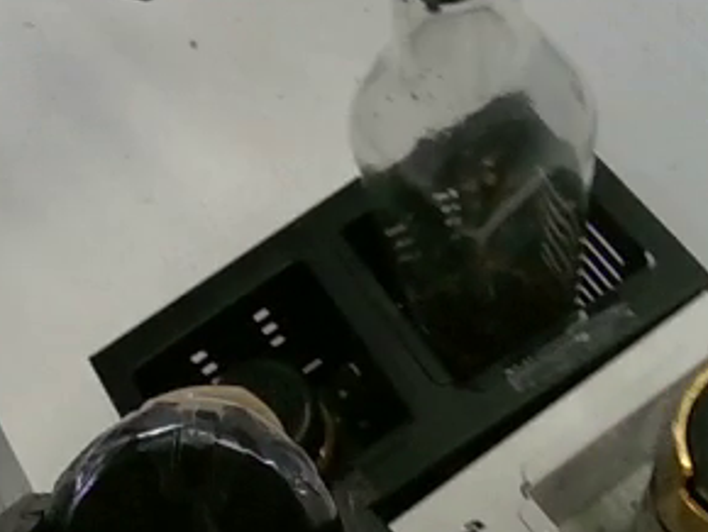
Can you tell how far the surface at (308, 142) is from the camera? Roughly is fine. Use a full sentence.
The distance between the lens and the surface at (308, 142) is 533 mm.
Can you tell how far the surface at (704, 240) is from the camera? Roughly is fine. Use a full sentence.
The distance between the lens and the surface at (704, 240) is 466 mm.
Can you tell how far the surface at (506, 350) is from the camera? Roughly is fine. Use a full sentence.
The distance between the lens and the surface at (506, 350) is 322 mm.
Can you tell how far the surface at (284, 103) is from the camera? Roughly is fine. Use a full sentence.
The distance between the lens and the surface at (284, 103) is 548 mm.
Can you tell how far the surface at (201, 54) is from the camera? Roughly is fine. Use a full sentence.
The distance between the lens and the surface at (201, 54) is 577 mm.
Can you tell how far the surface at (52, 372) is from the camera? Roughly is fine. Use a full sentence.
The distance between the lens and the surface at (52, 372) is 497 mm.
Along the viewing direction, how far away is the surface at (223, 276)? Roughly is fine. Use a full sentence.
In camera coordinates, the surface at (223, 276) has a depth of 352 mm.
